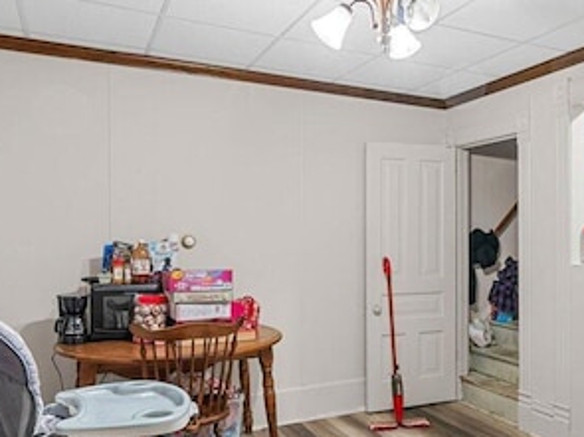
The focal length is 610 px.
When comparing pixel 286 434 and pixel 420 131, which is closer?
pixel 286 434

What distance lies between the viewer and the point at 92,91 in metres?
3.97

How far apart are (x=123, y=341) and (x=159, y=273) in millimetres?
461

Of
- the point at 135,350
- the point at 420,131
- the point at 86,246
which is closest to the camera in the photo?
the point at 135,350

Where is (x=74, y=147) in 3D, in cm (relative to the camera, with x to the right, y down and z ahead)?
(-124, -40, 392)

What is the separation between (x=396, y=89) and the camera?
14.9ft

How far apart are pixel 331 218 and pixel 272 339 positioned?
1.29m

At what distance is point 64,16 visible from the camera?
3409mm

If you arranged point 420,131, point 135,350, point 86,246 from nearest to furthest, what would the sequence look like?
point 135,350, point 86,246, point 420,131

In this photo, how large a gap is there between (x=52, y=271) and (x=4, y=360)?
2.28 metres

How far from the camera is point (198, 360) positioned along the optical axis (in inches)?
125

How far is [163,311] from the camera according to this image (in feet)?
11.7

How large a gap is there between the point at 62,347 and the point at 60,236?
0.75 m

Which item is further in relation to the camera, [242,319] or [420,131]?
[420,131]

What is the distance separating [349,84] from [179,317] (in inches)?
81.7

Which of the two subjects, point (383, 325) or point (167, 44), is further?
point (383, 325)

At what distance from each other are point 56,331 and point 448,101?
10.5ft

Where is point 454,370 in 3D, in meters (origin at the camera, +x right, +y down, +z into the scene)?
(1.31, 1.23, 4.66)

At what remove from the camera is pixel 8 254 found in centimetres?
376

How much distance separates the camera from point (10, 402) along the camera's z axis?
5.73 ft

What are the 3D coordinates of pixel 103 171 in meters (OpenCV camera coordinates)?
(-1.10, -0.27, 3.97)

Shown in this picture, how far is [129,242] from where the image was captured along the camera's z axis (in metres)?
3.99

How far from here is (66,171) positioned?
3896mm
